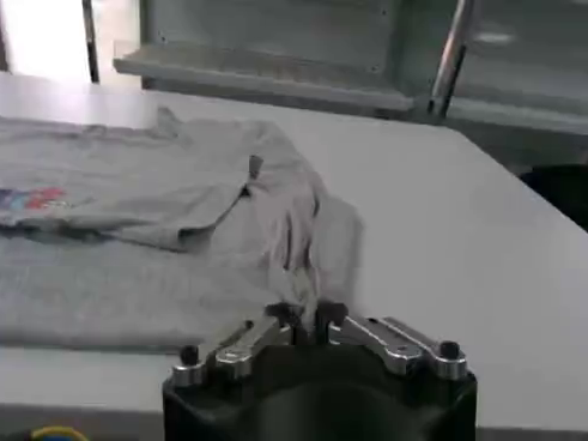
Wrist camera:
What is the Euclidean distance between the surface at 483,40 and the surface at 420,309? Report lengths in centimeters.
156.7 centimeters.

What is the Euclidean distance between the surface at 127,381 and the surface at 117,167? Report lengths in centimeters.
26.5 centimeters.

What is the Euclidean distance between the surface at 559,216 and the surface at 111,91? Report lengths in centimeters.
66.5 centimeters.

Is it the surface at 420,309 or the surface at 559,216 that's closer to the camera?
The surface at 420,309.

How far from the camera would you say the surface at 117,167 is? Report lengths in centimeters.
40.7 centimeters.

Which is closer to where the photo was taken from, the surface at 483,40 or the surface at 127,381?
The surface at 127,381.

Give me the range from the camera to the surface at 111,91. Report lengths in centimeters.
64.7 centimeters.

